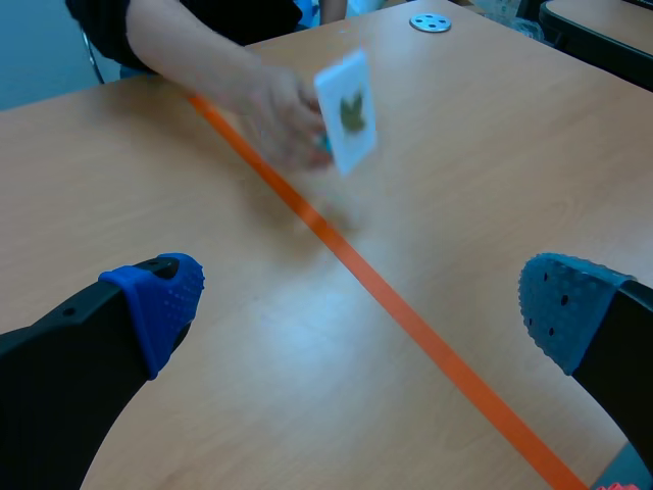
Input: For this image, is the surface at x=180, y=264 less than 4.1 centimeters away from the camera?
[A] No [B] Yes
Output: [A]
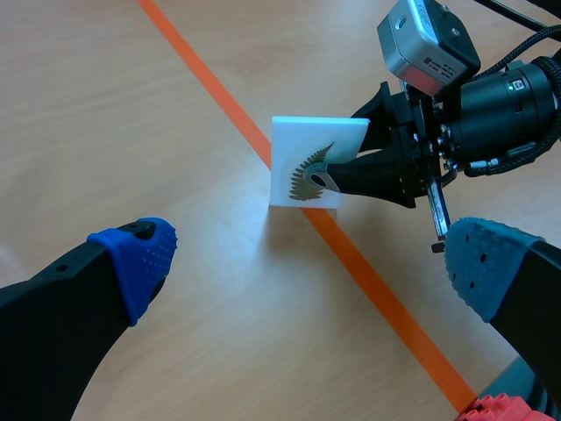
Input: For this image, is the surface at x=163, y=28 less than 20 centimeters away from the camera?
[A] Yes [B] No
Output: [B]
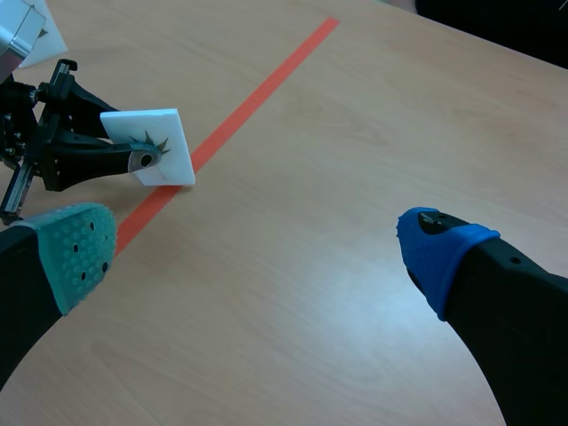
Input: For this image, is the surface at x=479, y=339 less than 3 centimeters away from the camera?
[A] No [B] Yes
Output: [A]
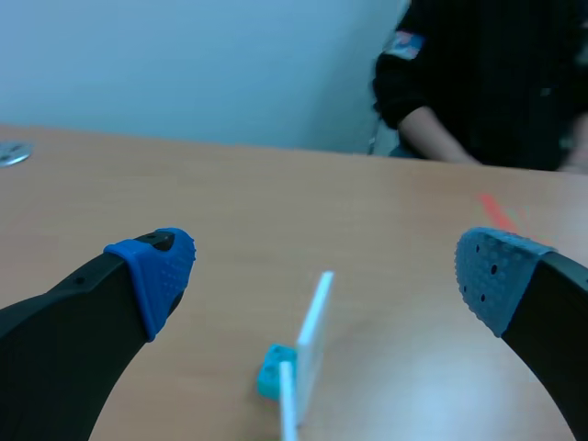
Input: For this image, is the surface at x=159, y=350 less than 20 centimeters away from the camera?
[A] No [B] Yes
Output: [A]
